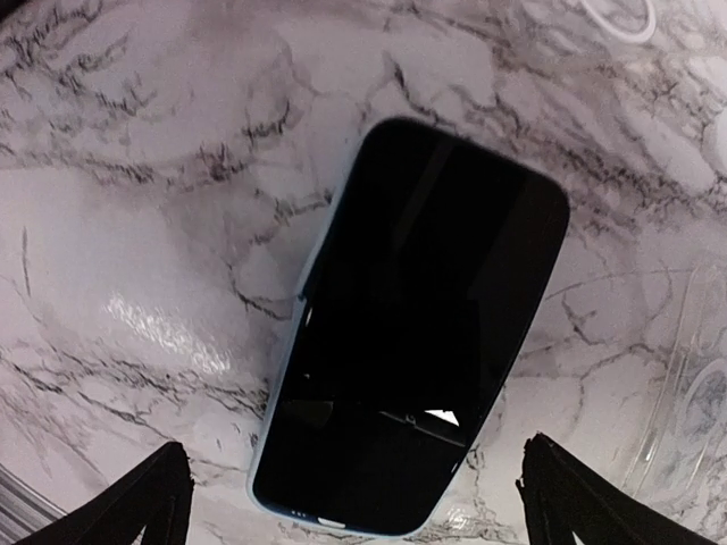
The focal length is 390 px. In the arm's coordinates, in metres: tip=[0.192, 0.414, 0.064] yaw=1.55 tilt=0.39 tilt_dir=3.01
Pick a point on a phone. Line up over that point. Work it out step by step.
Phone: at (415, 329)
Going straight down, the gripper lands at: (353, 420)
Gap right in the image ≈ 0.019 m
Gap up in the image ≈ 0.030 m
Image right, in the arm's axes = (cos(yaw), sin(yaw)) = (cos(1.55), sin(1.55)) = (0.021, 1.000)
Image up, in the arm's axes = (-sin(yaw), cos(yaw)) = (-1.000, 0.021)
Move = gap right · image right + gap up · image up = 0.019 · (0.021, 1.000) + 0.030 · (-1.000, 0.021) = (-0.030, 0.020) m
Target = tip + move = (0.192, 0.414) + (-0.030, 0.020) = (0.162, 0.434) m
Length of the move = √((-0.030)² + 0.020²) = 0.036 m
Lined up already (within 0.02 m)? 0.036 ≥ 0.02, so no
